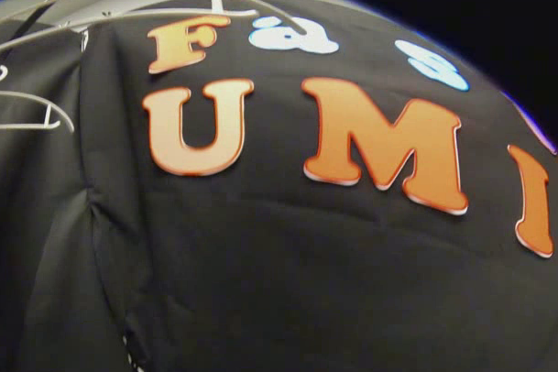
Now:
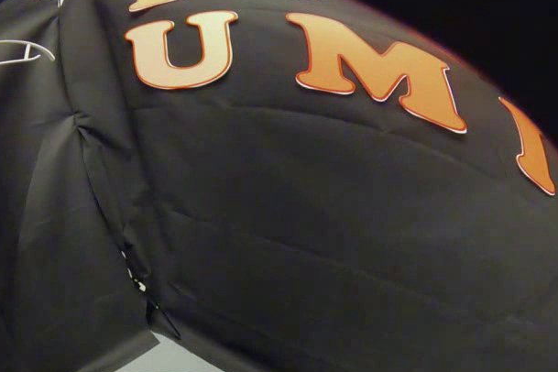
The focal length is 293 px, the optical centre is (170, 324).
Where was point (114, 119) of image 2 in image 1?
[126, 198]
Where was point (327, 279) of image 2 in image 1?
out of view
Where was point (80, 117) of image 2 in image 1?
[93, 193]
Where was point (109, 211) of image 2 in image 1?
[114, 294]
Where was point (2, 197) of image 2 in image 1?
[13, 271]
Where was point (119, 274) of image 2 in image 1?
[119, 358]
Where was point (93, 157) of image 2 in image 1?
[102, 238]
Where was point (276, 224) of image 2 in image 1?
[272, 320]
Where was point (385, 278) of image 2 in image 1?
[373, 370]
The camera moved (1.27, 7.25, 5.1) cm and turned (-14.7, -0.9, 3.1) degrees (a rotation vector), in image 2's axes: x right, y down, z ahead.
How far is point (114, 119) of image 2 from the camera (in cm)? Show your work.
Same point in image 1: (126, 198)
Lens distortion: too large to triangulate
Depth ≈ 73.7 cm
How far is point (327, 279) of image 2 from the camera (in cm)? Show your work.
Same point in image 1: out of view, so can't triangulate
Depth ≈ 67.8 cm
